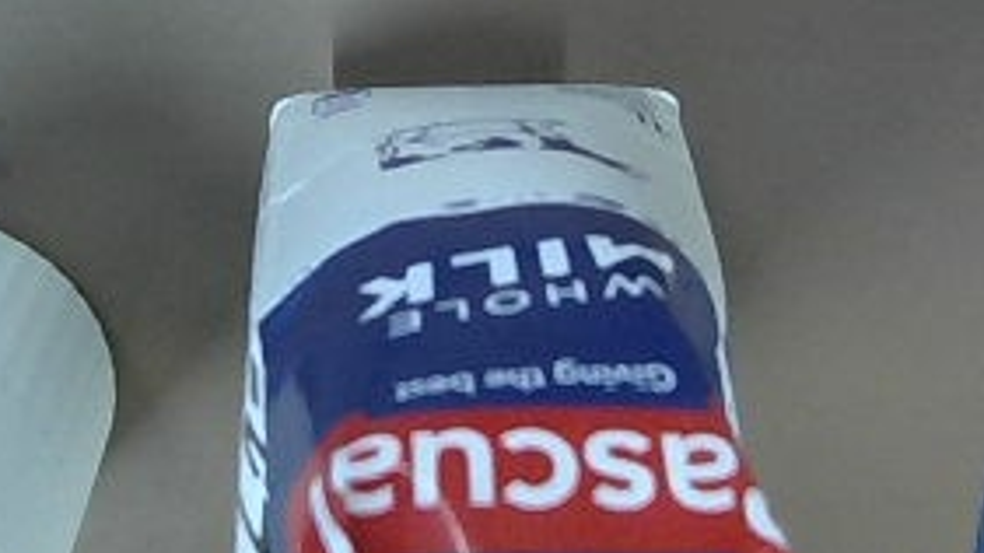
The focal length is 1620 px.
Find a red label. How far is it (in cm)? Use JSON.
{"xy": [523, 477], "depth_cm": 14.9}
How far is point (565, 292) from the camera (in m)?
0.175
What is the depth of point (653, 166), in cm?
24.2
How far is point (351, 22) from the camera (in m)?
0.318
